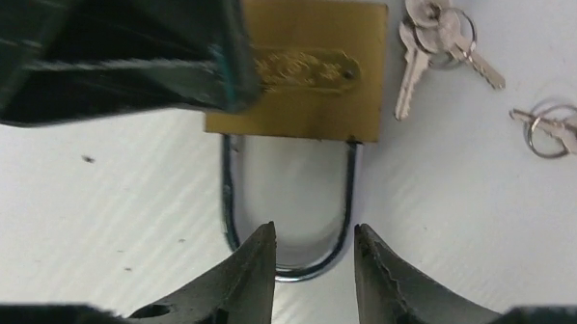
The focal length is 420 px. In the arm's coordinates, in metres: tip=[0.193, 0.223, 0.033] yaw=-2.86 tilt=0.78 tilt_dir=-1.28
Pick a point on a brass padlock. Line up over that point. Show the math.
Brass padlock: pixel (318, 38)
Where the gripper would land: (315, 218)
Error right in the picture: about 0.002 m
Error up in the picture: about 0.069 m
Picture right, in the arm's axes = (cos(yaw), sin(yaw)) = (cos(-2.86), sin(-2.86)) = (-0.961, -0.278)
Picture up, in the arm's axes = (-sin(yaw), cos(yaw)) = (0.278, -0.961)
Move = error right * picture right + error up * picture up = 0.002 * (-0.961, -0.278) + 0.069 * (0.278, -0.961) = (0.017, -0.067) m
New position = tip + move = (0.193, 0.223) + (0.017, -0.067) = (0.210, 0.156) m
Distance to move = sqrt(0.017^2 + (-0.067)^2) = 0.069 m
Lined up before the move (within 0.02 m)? 0.069 >= 0.02, so no
